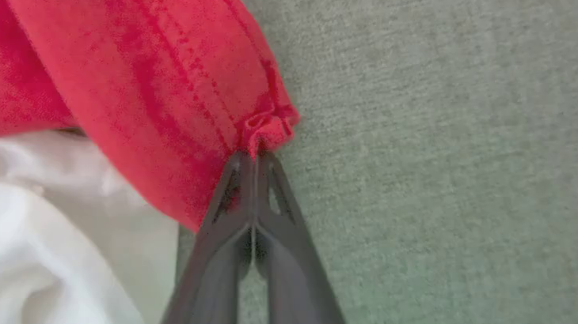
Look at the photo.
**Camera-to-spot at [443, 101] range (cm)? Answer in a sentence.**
In camera coordinates, the spot at [443, 101] has a depth of 10.4 centimeters.

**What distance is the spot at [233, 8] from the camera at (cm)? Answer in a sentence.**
In this image, the depth of the spot at [233, 8] is roughly 10.2 centimeters.

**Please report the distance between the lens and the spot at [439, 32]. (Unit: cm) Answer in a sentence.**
Looking through the camera, the spot at [439, 32] is about 10.2 centimeters away.

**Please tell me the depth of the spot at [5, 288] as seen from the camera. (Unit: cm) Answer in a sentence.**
The estimated depth of the spot at [5, 288] from the camera is 9.3 centimeters.

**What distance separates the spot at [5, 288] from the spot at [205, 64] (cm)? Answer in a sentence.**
distance from the spot at [5, 288] to the spot at [205, 64] is roughly 7.5 centimeters

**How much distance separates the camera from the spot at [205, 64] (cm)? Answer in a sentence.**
The camera is separated from the spot at [205, 64] by 10.2 centimeters.

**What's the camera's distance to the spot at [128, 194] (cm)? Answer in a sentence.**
The distance from the camera to the spot at [128, 194] comes out to 10.4 centimeters.

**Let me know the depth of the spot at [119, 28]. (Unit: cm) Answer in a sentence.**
In this image, the depth of the spot at [119, 28] is roughly 10.1 centimeters.

